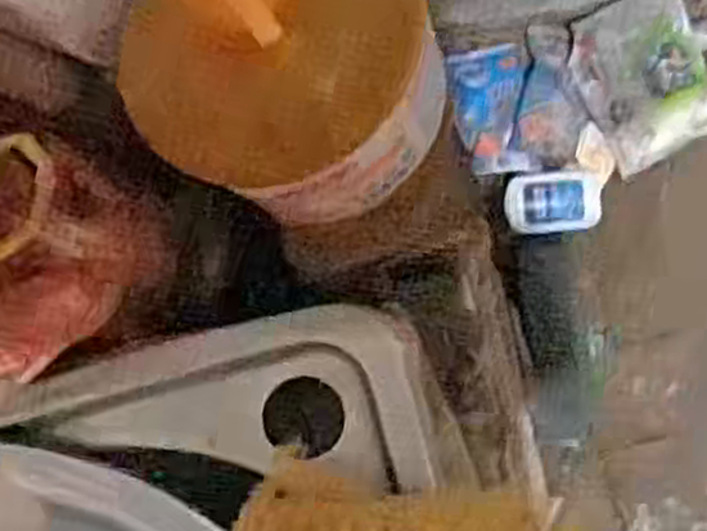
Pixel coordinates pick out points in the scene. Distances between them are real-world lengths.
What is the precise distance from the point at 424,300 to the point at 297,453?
0.209 metres

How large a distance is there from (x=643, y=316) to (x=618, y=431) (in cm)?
12.7

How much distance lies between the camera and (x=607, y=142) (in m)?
1.032

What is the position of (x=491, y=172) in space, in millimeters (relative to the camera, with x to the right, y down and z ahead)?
(150, -100, 1042)

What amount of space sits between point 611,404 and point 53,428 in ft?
2.482

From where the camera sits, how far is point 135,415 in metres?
0.391

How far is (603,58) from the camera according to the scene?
102.1 centimetres

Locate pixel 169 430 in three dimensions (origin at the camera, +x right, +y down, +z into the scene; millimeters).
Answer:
(-69, 63, 389)

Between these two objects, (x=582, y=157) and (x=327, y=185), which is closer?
(x=327, y=185)

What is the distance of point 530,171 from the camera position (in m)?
1.043

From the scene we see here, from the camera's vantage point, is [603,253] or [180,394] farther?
[603,253]

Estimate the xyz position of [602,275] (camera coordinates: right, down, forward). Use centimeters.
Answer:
(27.1, 1.1, 103.8)

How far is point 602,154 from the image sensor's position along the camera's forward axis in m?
1.035

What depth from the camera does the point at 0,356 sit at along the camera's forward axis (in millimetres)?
328

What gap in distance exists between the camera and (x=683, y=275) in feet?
3.390

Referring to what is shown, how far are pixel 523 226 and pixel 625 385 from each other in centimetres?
20.4

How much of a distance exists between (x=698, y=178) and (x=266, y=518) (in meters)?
0.815

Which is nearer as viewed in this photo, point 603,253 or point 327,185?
point 327,185

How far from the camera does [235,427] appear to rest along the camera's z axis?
1.263ft

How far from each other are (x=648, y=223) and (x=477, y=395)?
21.18 inches

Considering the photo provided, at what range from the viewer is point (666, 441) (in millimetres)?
1025
